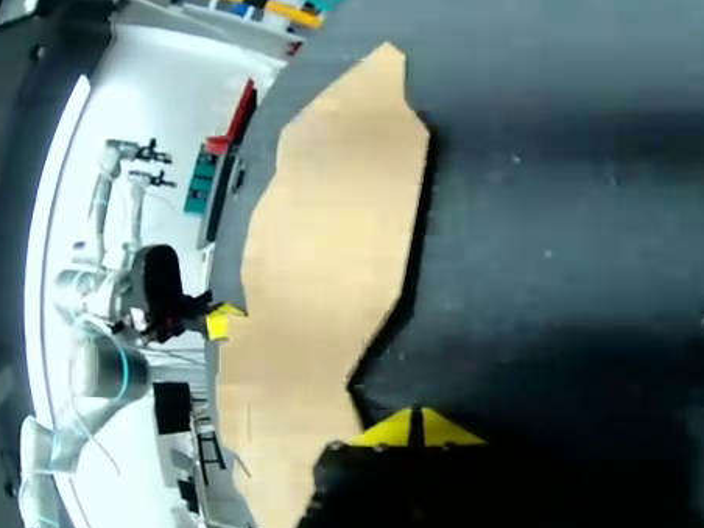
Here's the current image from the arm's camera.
Operator: What's the distance from my viewpoint to point (506,307)?
Robot: 79 millimetres
Operator: Distance between point (198,524) and point (352,298) please
Robot: 4468 millimetres
Operator: Depth-wise, which is further back, point (315,380) or point (198,524)?
Robot: Point (198,524)
Operator: delta depth point (268,53) vs point (186,387)?
Robot: 1016 millimetres
Operator: Tell me the distance from the viewpoint to point (352,298).
Robot: 141 millimetres
Operator: Guess how far point (309,225) is from the lens.
Robot: 203 millimetres
